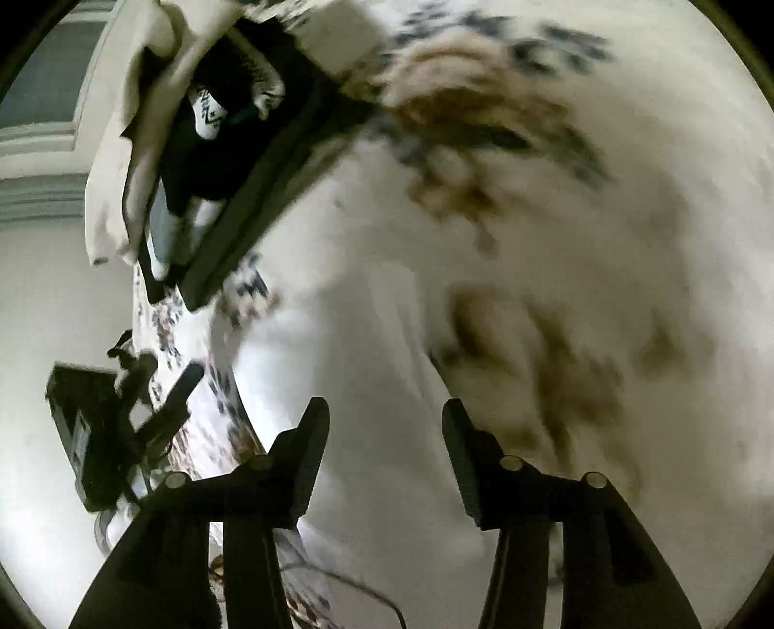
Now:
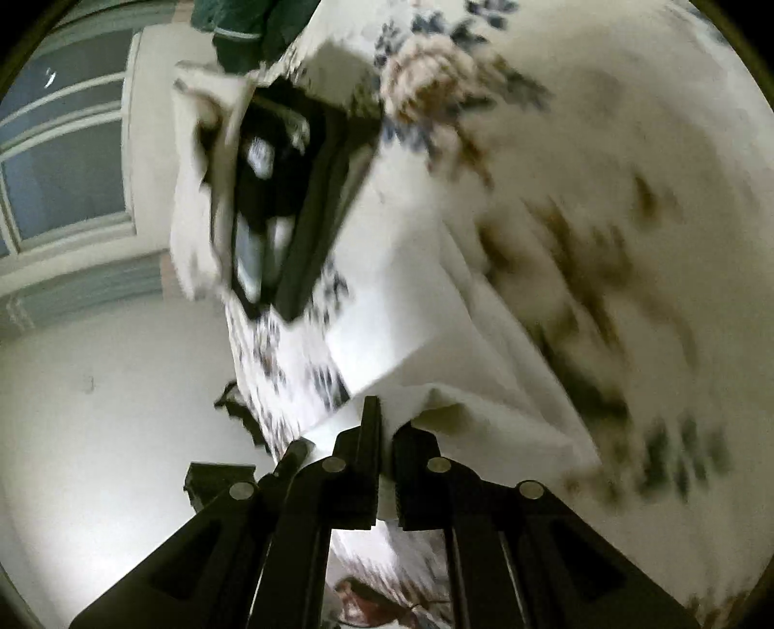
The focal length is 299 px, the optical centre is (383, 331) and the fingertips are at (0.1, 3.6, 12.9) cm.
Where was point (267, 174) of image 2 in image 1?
[210, 134]
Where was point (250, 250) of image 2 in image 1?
[164, 224]
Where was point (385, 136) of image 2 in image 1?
[370, 131]
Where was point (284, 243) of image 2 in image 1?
[206, 222]
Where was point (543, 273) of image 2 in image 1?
[515, 375]
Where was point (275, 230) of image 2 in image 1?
[199, 207]
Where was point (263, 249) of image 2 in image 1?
[180, 225]
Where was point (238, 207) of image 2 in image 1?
[162, 171]
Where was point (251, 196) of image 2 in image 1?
[179, 162]
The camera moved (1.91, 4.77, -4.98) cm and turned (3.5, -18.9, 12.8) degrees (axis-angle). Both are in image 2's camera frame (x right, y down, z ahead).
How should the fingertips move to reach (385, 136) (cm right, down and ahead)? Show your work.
Same point in image 1: (370, 131)
Lens distortion: too large to triangulate
Depth by eye ≈ 24.5 cm
Right of the camera ≈ 0.1 cm
Down from the camera ≈ -18.9 cm
Offset = (right, down, depth) − fingertips = (0.1, -18.9, 24.5) − (0.1, 3.6, 12.9) = (0.0, -22.5, 11.6) cm
Would closing now pinch that exact spot? no
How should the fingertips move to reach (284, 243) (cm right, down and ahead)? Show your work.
Same point in image 1: (206, 222)
Lens distortion: significant, but it mostly cancels in the depth
With the camera's turn undone = (206, 222) rotated by (-3.5, 18.9, -12.8) degrees = (308, 280)
Disparity in y = 280 − 243 = 37 px
Pixels from centre = 280 − 331 = -51 px
Depth = (focal length × move down − pixels from centre × move ahead) ÷ disparity = (299 × 4.77 − (-51) × (-4.98)) ÷ 37 = (1426.23 − 253.98) ÷ 37 = 1172.25 ÷ 37 = 31.7 cm
Right of the camera ≈ -11.3 cm
Down from the camera ≈ -10.0 cm
Offset = (right, down, depth) − fingertips = (-11.3, -10.0, 31.7) − (0.1, 3.6, 12.9) = (-11.4, -13.6, 18.8) cm
Would closing now pinch that exact spot? no
